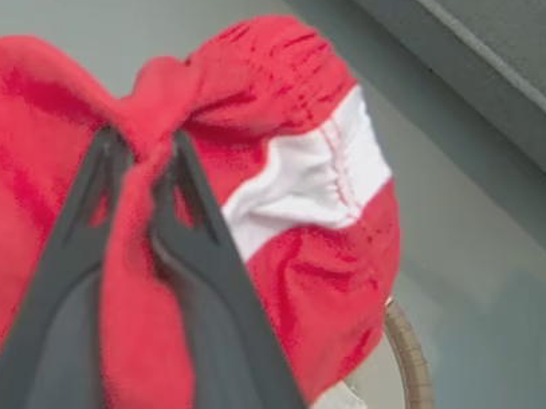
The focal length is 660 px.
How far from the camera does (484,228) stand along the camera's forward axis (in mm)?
553

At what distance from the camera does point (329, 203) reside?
0.378 feet

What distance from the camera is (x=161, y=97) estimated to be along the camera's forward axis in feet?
0.319

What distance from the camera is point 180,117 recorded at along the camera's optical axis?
0.314 ft

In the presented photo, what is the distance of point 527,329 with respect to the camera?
21.01 inches

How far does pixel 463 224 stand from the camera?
0.548 metres

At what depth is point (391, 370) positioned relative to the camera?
0.336 m

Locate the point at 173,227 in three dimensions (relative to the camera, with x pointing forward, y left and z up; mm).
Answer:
(82, 12, -3)

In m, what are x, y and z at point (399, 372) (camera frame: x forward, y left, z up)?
(0.331, -0.055, -0.075)

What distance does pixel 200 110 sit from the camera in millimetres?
103

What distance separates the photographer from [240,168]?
4.29 inches
